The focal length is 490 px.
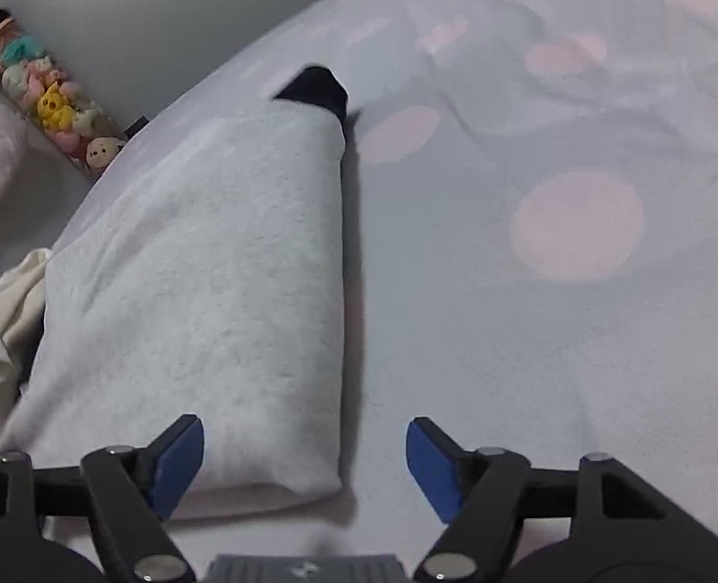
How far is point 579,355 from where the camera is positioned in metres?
0.152

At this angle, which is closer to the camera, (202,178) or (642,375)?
(642,375)

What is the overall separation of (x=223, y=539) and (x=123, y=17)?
2169 millimetres

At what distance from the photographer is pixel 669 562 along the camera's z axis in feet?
0.166

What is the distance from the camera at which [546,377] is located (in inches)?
6.05

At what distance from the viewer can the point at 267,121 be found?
33.7cm

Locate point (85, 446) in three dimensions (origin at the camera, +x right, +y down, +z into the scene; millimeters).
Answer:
(-159, 91, 242)

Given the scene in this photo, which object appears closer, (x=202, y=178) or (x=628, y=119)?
(x=628, y=119)

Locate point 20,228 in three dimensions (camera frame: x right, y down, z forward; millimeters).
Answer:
(-1378, -274, 1629)

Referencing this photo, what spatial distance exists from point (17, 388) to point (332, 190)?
14.01 inches

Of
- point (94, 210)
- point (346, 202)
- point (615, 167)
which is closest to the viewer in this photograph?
point (615, 167)

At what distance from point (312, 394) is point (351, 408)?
17mm

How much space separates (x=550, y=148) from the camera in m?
0.235

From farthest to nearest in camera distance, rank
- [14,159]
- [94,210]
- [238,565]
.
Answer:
[14,159] → [94,210] → [238,565]

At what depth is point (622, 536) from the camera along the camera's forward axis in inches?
2.29

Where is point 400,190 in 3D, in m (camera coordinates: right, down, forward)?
(0.025, -0.059, 0.282)

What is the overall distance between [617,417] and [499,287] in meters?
0.078

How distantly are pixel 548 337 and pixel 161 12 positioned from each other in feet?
6.873

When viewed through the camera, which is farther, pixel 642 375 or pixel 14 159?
pixel 14 159

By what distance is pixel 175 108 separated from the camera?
3.413 ft

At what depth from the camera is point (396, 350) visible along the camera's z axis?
0.201 meters

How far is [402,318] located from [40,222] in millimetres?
2077

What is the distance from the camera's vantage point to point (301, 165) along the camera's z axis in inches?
11.69
